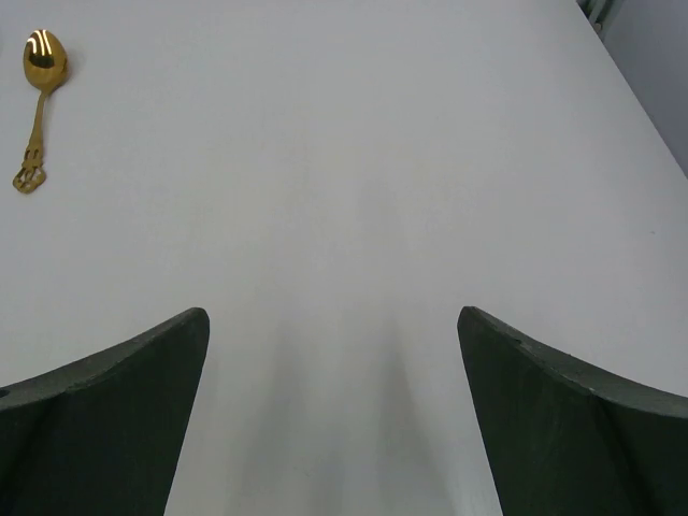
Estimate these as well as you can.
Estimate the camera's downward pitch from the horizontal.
About 57°.
